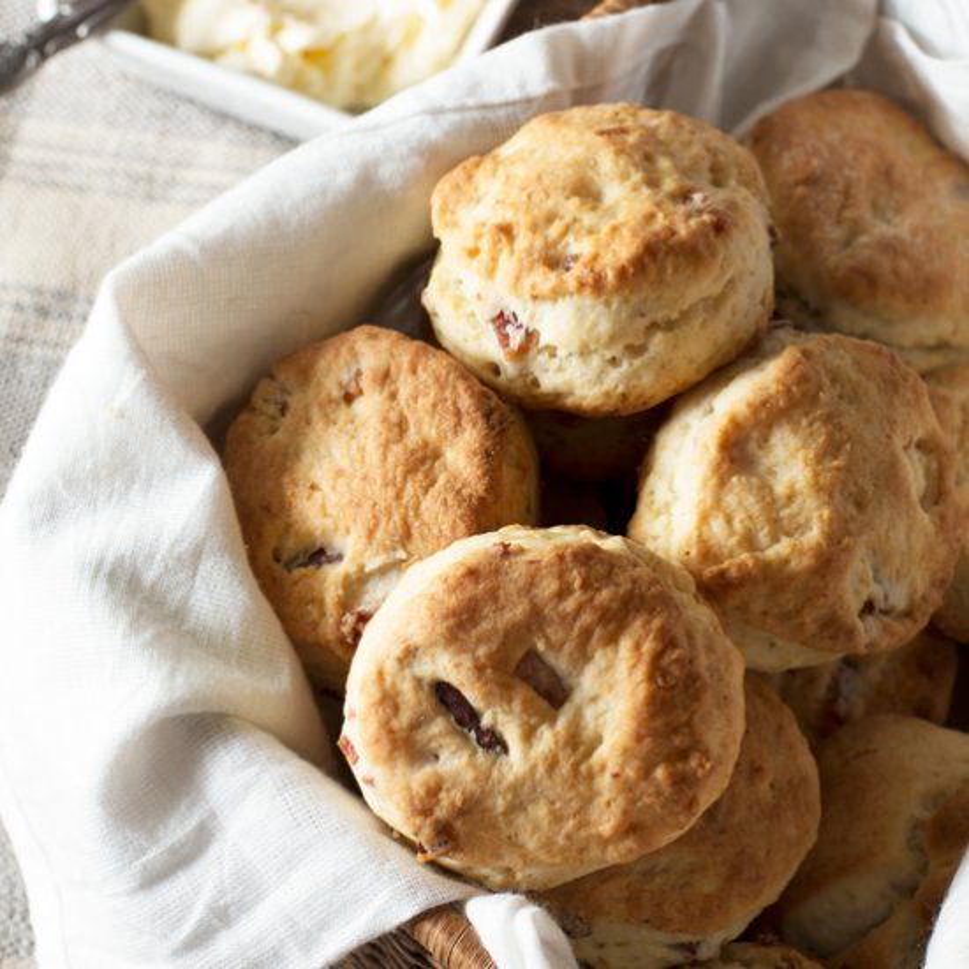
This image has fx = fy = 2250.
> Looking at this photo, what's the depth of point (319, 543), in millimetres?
Approximately 418 mm.
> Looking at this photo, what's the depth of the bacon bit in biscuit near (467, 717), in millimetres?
Approximately 373 mm.
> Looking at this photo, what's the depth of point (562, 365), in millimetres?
Approximately 407 mm.
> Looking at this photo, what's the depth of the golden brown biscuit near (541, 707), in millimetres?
Approximately 372 mm.
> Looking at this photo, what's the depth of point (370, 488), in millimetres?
Approximately 416 mm.
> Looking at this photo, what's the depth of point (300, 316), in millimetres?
Approximately 455 mm.
